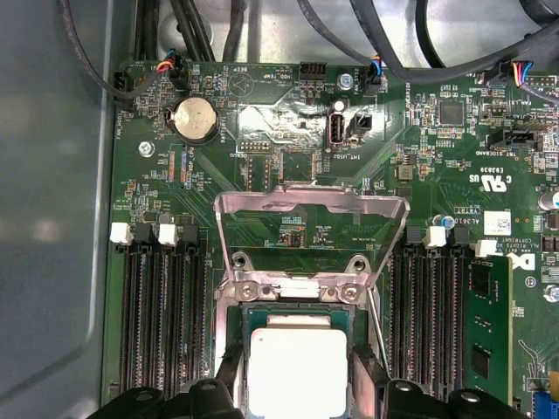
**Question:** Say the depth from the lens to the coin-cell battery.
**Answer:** About 160 millimetres.

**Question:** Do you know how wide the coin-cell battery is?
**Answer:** About 22 millimetres.

